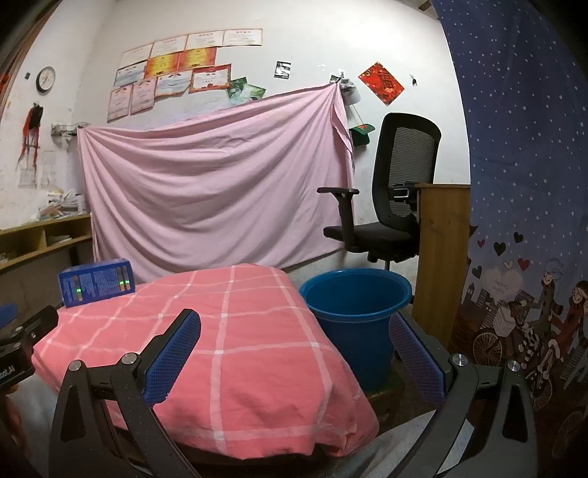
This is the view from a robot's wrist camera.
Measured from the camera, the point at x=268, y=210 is 4.3 ft away.
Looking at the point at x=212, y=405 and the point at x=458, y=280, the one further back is the point at x=458, y=280.
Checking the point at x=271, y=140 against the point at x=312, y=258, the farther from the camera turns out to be the point at x=312, y=258.
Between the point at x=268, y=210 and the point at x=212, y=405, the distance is 4.0 ft.
